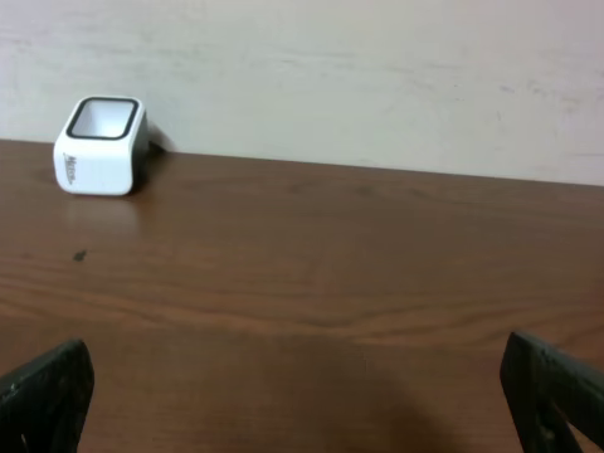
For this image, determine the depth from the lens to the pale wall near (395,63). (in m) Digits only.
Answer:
0.541
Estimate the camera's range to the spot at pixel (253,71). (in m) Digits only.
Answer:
0.547
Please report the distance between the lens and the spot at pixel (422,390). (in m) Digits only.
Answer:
0.288
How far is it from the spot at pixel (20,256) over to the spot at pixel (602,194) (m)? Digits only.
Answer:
0.748
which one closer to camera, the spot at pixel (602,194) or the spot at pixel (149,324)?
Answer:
spot at pixel (149,324)
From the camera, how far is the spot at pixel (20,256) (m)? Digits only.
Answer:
0.373
